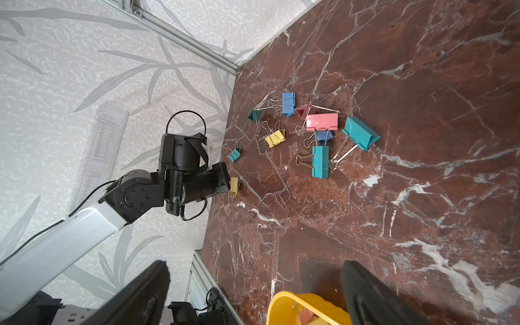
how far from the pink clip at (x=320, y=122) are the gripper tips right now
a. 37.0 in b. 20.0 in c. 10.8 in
c

